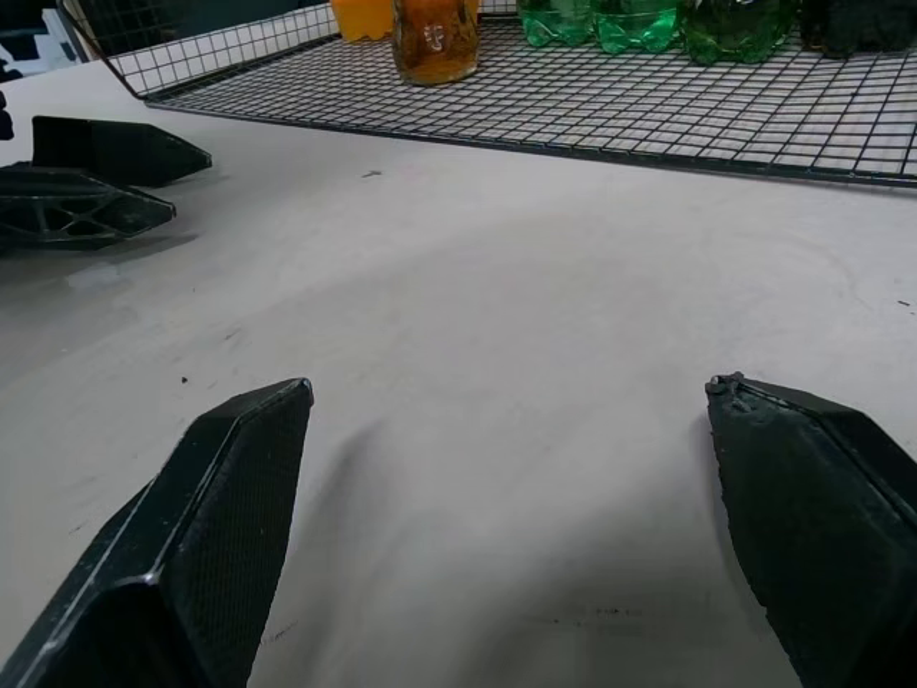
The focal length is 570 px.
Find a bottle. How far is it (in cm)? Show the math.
Location: (724, 29)
Edge pixels: (684, 32), (787, 32)
Apparent size = 787 - 684 = 103 px
Physical size ~ 4.9 cm
Distance = focal length * physical size / apparent size = 570 * 4.9 / 103 = 27.1 cm
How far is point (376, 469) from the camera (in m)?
0.12
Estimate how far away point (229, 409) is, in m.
0.08
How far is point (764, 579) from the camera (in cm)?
7.9
